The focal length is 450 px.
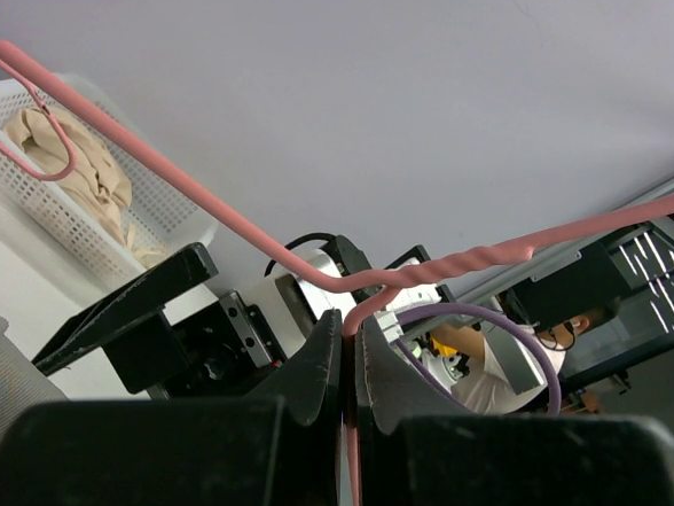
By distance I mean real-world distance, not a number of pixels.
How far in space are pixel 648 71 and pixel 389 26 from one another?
41.3 cm

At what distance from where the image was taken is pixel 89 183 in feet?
2.275

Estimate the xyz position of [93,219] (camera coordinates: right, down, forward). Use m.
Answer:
(-0.362, -0.049, 0.669)

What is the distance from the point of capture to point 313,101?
759mm

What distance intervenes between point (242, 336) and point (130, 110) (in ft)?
2.248

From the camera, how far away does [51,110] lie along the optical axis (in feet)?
2.285

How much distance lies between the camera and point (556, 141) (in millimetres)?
754

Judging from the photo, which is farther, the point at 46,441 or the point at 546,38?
the point at 546,38

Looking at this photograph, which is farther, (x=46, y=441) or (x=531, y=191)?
(x=531, y=191)

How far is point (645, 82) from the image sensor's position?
69.9cm

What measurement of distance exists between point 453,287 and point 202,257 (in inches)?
31.51

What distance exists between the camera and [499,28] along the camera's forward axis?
2.243 feet

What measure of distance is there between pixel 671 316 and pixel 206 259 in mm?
5323

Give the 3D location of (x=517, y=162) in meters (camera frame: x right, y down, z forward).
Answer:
(0.315, -0.158, 0.777)

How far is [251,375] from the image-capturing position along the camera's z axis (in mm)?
272

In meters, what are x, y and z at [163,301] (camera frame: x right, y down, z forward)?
(-0.093, 0.026, 0.241)

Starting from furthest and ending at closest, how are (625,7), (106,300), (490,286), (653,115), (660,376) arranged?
(660,376) → (490,286) → (653,115) → (625,7) → (106,300)

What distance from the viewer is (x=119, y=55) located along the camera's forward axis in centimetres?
75.4

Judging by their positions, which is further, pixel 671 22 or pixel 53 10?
pixel 53 10

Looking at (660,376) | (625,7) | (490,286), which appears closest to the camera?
(625,7)

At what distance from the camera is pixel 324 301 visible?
240 millimetres

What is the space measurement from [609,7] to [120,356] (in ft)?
2.580

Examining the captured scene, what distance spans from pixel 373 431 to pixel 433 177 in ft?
2.601
